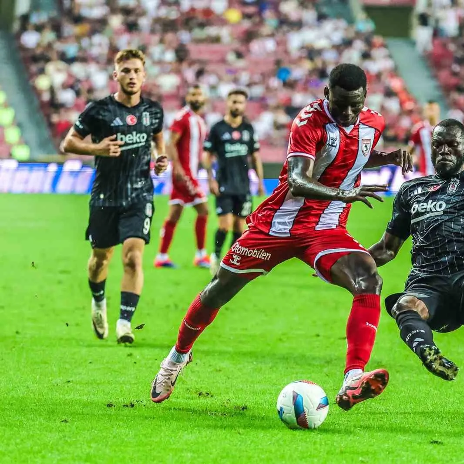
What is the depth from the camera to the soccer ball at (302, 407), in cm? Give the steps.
Edge pixels: (276, 404), (329, 404)
Actual size across the view ≈ 28.2 cm
Size in pixels = 329 - 276 = 53 px
Focal length ≈ 2030 px
Distance from the camera = focal length · actual size / size in pixels = 2030 · 28.2 / 53 = 1080.1 cm
